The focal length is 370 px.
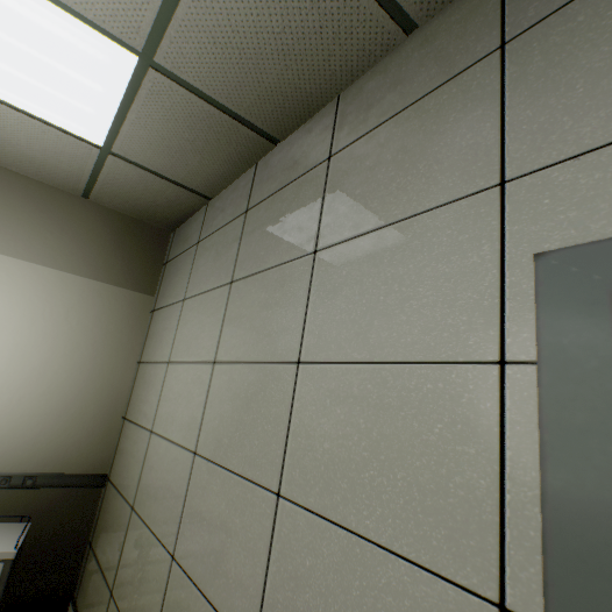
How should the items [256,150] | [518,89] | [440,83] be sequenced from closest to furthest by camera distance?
[518,89], [440,83], [256,150]

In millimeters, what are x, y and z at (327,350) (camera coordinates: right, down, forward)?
(82, 165, 1384)

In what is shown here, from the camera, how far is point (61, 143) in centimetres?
262

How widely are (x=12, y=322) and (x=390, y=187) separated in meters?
3.14

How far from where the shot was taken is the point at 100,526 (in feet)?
9.82

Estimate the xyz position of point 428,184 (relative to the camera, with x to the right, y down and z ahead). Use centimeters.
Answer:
(40, -40, 120)

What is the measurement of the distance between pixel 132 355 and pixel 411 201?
3.09 metres

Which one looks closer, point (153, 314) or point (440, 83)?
point (440, 83)

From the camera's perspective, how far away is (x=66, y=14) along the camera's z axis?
65.7 inches

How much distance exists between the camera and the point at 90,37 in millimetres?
1759

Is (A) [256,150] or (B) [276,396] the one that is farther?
(A) [256,150]

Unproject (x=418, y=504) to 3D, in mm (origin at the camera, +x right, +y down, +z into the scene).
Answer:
(285, 500, 940)

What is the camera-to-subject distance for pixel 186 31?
5.41 feet

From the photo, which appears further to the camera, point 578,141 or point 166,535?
point 166,535

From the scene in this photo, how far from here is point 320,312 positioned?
148 centimetres

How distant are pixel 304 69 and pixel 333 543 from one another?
1.93 metres

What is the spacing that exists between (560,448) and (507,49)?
44.3 inches

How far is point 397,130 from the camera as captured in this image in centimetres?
141

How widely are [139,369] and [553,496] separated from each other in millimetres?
3331

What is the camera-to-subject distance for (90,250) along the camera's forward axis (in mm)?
3387

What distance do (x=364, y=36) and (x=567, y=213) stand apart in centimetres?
121

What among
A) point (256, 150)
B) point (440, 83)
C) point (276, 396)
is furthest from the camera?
point (256, 150)

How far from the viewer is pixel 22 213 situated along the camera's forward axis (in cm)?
312
